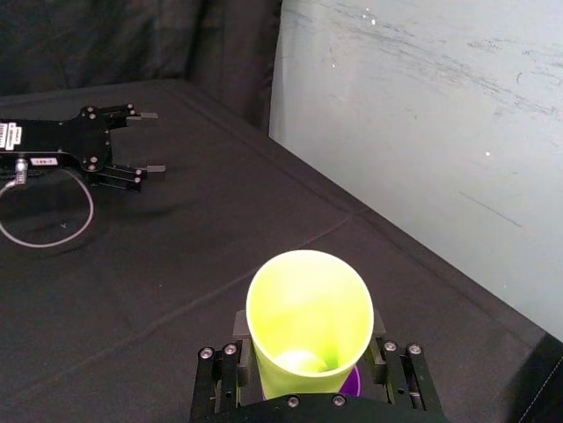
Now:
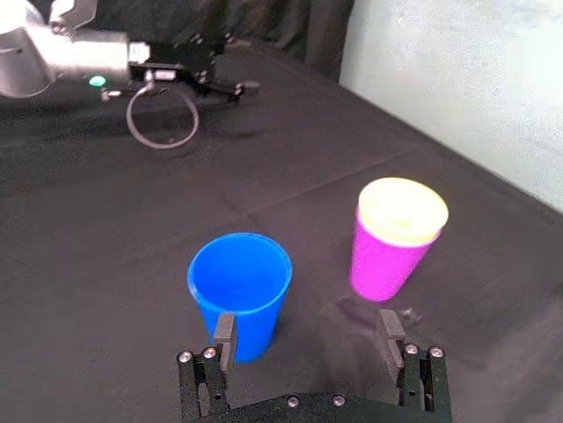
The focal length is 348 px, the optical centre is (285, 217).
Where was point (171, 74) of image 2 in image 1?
[53, 160]
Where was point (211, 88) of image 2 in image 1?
[105, 175]
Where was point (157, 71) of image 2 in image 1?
[32, 158]
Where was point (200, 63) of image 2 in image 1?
[90, 146]
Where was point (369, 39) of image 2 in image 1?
[304, 82]
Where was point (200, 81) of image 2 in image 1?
[89, 169]
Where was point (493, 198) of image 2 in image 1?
[428, 283]
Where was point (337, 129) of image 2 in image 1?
[264, 199]
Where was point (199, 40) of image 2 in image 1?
[91, 115]
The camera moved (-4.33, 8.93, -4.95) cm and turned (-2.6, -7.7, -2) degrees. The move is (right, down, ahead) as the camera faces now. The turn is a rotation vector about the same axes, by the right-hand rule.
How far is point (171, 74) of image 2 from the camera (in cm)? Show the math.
In image 1: (53, 160)
Lens distortion: small
With the camera's turn undone = (53, 160) rotated by (2.6, 7.7, 2) degrees = (116, 142)
Shift in y = 142 - 74 = 68 px
Pixels from centre = 142 - 217 = -75 px
Depth = (focal length * move down - pixels from centre * move ahead) / shift = (348 * 8.93 - (-75) * (-4.95)) / 68 = (3107.64 - 371.25) / 68 = 2736.39 / 68 = 40.2 cm
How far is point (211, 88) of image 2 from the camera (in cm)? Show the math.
In image 1: (105, 175)
Lens distortion: small
With the camera's turn undone = (105, 175) rotated by (2.6, 7.7, 2) degrees = (161, 157)
Shift in y = 157 - 88 = 69 px
Pixels from centre = 157 - 217 = -60 px
Depth = (focal length * move down - pixels from centre * move ahead) / shift = (348 * 8.93 - (-60) * (-4.95)) / 69 = (3107.64 - 297) / 69 = 2810.64 / 69 = 40.7 cm
